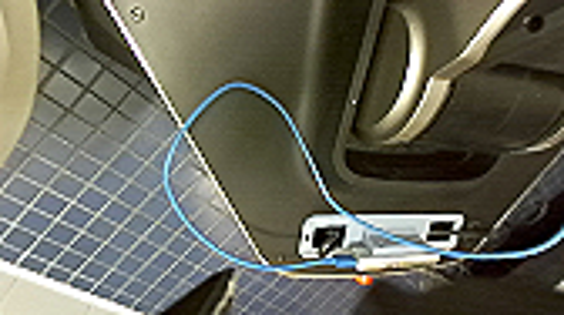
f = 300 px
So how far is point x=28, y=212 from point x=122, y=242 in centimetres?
17.6 cm
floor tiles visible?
yes
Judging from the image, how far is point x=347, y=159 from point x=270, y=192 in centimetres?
8.7 cm
